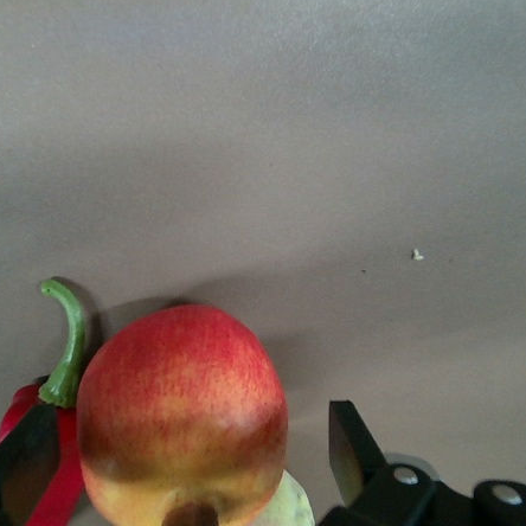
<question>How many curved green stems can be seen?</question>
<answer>Just one</answer>
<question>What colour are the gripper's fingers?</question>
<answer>The gripper's fingers are black.</answer>
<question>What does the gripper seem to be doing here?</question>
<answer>Reaching to pick up produce</answer>
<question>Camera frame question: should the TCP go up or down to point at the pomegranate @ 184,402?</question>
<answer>up</answer>
